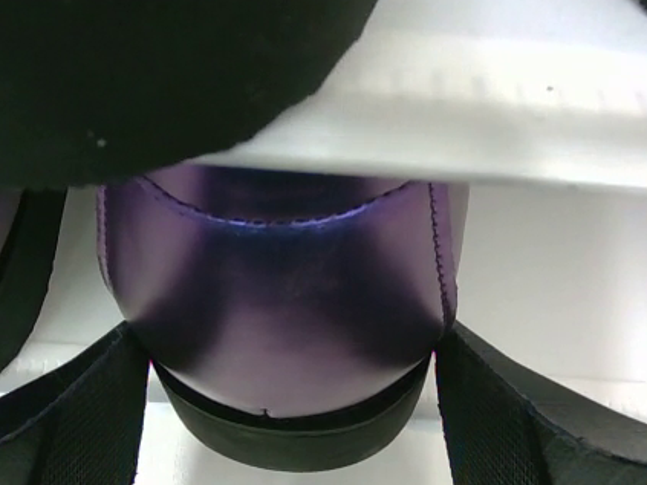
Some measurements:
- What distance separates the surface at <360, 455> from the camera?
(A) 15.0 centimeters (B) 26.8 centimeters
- A
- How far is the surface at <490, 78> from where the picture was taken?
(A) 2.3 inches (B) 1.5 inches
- A
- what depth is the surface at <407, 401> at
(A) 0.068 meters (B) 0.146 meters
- B
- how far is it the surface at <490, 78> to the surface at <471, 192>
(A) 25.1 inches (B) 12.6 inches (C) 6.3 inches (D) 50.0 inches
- C
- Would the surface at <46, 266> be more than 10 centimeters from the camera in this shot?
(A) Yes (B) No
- A
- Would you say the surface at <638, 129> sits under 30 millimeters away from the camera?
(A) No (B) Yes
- A
